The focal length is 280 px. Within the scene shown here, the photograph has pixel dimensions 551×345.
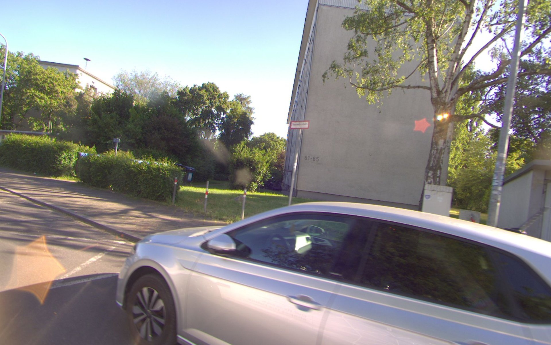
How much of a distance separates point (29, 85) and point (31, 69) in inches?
89.6

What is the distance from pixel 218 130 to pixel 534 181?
40.9 meters

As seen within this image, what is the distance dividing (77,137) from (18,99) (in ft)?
105

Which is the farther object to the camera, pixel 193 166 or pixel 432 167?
pixel 193 166

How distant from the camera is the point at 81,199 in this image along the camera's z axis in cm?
931

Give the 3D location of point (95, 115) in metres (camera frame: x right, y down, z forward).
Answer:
(-14.50, -4.97, 22.70)

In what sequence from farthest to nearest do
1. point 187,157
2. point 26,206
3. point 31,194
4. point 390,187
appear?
point 187,157 → point 390,187 → point 31,194 → point 26,206

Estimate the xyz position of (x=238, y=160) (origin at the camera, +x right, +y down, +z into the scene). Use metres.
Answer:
(-2.68, -1.35, 19.94)

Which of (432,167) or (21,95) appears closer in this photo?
(432,167)

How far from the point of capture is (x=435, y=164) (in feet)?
32.8

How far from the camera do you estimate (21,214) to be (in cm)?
669

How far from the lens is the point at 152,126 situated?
845 inches

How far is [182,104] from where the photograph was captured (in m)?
45.1

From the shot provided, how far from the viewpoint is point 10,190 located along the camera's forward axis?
971cm

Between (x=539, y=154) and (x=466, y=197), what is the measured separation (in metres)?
35.8

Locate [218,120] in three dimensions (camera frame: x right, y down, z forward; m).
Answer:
(-9.16, -9.06, 44.46)

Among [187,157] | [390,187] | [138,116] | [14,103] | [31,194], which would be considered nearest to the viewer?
[31,194]

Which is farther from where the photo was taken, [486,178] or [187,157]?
[486,178]

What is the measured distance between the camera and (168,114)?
2333 centimetres

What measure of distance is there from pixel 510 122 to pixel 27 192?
14069mm

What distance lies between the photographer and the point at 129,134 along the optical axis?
2116 centimetres

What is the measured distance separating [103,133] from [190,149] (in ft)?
21.9

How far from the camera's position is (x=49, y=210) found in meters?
7.61
